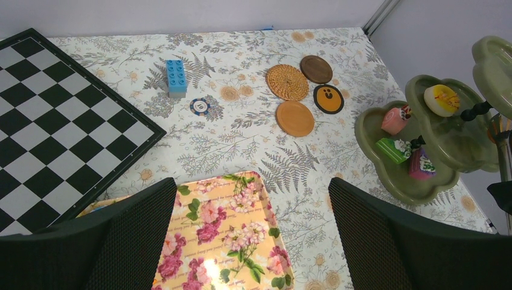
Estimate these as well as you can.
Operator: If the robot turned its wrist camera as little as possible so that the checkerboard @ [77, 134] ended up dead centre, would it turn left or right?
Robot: left
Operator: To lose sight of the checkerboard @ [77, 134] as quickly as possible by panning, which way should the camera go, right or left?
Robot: right
